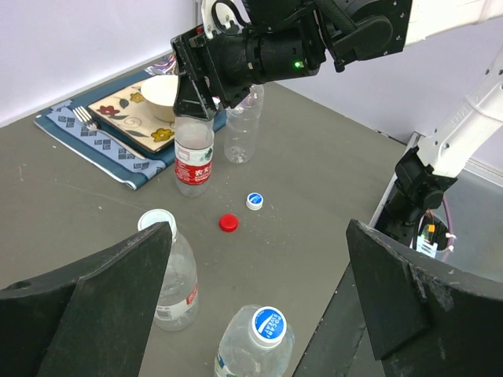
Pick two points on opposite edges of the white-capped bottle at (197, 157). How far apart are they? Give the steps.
Real span ≈ 5.8 cm
Edges: (175, 156), (211, 158)
Span in pixels = sqrt((211 - 175)^2 + (158 - 156)^2) = 36 px
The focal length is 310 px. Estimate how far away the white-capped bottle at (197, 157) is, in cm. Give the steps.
Depth = focal length * real span / span in pixels = 310 * 5.8 / 36 = 49.9 cm
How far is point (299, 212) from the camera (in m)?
0.585
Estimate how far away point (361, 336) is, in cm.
44.8
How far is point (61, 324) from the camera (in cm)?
7.0
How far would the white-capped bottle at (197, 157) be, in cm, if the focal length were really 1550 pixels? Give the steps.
Depth = focal length * real span / span in pixels = 1550 * 5.8 / 36 = 249.7 cm
